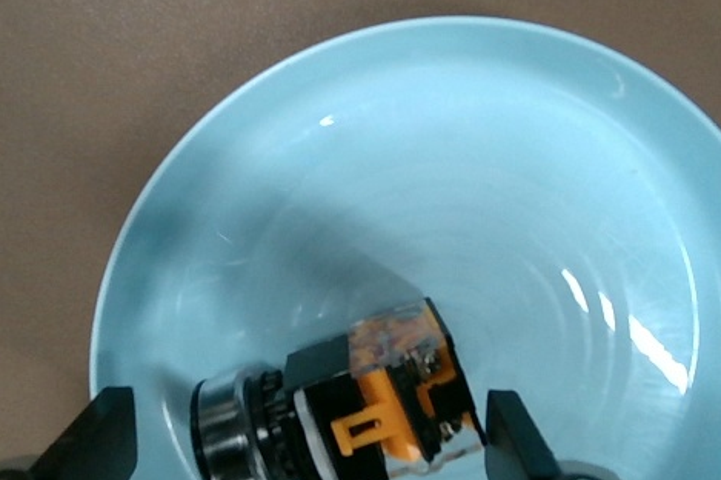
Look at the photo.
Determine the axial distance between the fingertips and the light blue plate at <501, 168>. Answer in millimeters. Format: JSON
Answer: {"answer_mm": 7}
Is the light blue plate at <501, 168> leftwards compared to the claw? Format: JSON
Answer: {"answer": false}
